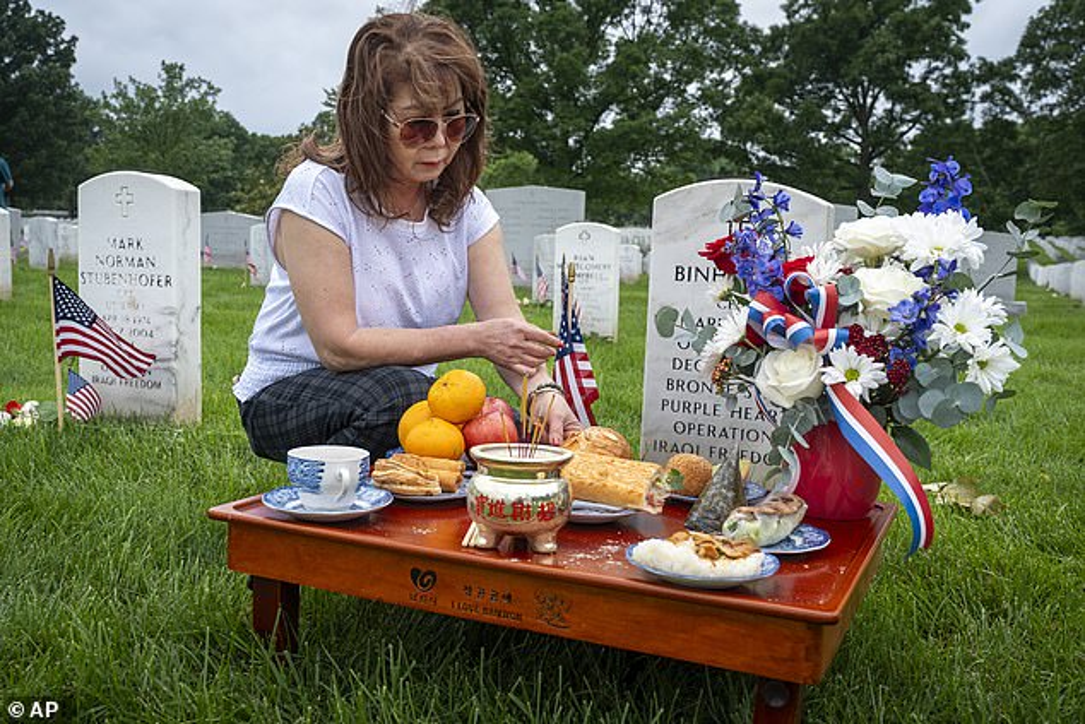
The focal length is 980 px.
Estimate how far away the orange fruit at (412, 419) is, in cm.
246.3
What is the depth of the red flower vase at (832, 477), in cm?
224.6
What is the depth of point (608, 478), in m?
2.146
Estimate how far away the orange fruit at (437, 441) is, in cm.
236.1
